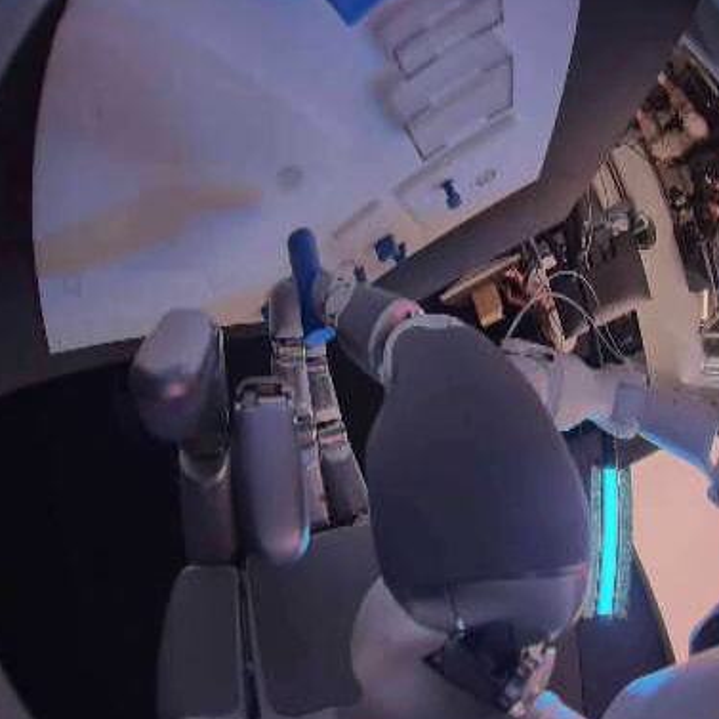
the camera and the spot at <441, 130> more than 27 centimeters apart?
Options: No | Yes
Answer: No
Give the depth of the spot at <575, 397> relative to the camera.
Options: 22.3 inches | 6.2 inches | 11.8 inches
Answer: 11.8 inches
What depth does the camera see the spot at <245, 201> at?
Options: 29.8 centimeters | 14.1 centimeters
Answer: 14.1 centimeters
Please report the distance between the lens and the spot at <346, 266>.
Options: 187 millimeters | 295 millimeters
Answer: 295 millimeters
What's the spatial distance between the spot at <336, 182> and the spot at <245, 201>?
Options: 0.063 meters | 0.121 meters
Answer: 0.063 meters
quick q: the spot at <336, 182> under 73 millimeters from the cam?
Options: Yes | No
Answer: No
